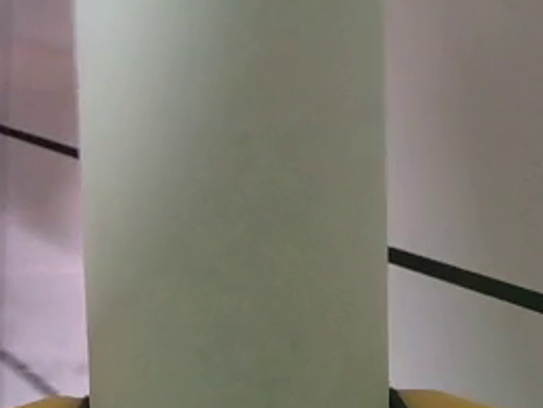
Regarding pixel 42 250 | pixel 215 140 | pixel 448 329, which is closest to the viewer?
pixel 215 140

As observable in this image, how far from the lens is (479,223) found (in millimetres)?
175

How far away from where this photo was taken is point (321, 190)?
0.07 m

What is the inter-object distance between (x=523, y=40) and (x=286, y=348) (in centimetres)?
11.1

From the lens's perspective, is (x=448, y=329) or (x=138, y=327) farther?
(x=448, y=329)

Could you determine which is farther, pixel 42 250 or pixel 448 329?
pixel 42 250

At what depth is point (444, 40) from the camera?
177 mm

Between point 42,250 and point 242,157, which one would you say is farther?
point 42,250

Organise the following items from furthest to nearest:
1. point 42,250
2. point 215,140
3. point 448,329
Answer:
1. point 42,250
2. point 448,329
3. point 215,140

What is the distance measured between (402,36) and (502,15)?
26mm

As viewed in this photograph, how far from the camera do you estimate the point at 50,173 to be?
31.9cm

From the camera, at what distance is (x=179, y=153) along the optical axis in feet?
0.23

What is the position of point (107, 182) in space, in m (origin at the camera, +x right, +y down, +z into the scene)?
(-0.015, -0.002, 0.074)

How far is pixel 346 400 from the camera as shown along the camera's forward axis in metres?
0.08

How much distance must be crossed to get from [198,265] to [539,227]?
4.34 inches

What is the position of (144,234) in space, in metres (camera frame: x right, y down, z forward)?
(-0.011, 0.003, 0.073)

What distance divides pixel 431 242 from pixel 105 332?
118 mm

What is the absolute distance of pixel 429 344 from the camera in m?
0.19

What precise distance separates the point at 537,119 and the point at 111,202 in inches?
4.39

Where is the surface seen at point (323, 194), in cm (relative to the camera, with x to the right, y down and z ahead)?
(0.5, -0.1, 7.3)

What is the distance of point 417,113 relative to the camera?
184mm

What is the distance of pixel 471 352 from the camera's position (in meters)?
0.18
